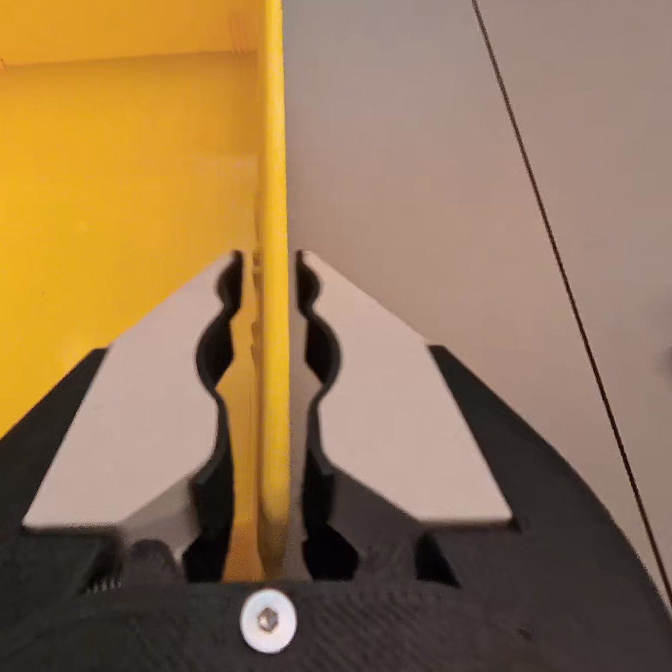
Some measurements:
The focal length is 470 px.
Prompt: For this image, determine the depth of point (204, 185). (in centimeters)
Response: 23.1 cm

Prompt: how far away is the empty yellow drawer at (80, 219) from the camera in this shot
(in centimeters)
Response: 21.9 cm

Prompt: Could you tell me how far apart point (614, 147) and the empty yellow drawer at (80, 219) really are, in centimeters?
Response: 30.5 cm

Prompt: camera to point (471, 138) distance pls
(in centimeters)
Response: 25.4 cm

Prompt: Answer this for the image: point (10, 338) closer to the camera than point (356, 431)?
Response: no

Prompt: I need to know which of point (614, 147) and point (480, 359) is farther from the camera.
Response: point (614, 147)

